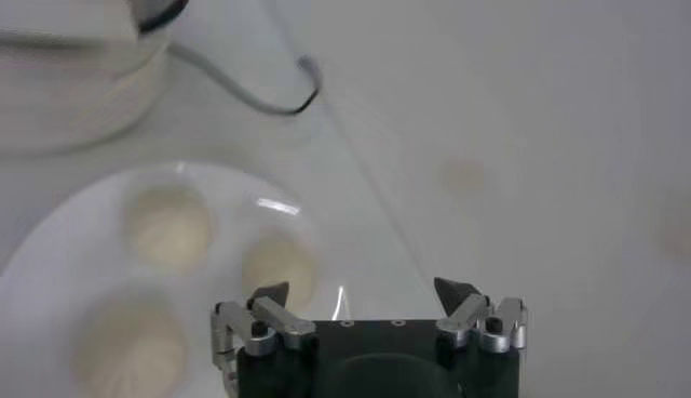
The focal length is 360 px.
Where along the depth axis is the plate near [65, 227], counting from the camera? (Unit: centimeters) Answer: 30.5 centimeters
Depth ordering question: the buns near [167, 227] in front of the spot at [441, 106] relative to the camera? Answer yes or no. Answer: Yes
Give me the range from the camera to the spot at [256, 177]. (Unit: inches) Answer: 17.1 inches
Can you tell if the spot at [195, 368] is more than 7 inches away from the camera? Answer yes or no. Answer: Yes
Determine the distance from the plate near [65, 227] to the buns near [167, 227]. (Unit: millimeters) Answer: 84 millimeters
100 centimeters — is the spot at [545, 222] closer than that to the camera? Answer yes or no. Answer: Yes
